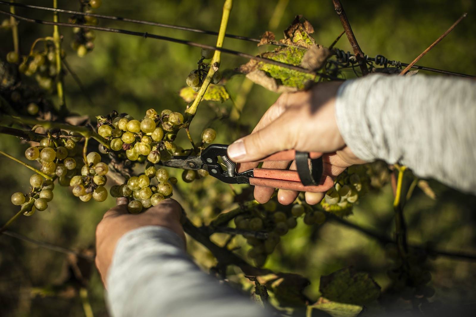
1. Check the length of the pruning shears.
17.6 cm or so.
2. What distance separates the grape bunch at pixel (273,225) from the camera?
54.0 cm from the camera.
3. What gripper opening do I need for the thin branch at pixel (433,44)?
Something like 0.3 cm.
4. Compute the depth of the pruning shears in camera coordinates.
46.0 cm or so.
